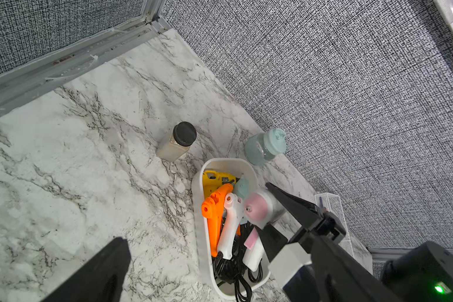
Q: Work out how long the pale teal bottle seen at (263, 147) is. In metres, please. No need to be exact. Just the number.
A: 0.12
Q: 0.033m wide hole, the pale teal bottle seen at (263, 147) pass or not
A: Nope.
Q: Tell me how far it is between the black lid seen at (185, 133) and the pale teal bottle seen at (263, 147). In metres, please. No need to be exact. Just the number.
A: 0.25
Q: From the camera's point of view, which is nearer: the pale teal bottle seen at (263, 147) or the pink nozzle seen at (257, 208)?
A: pink nozzle
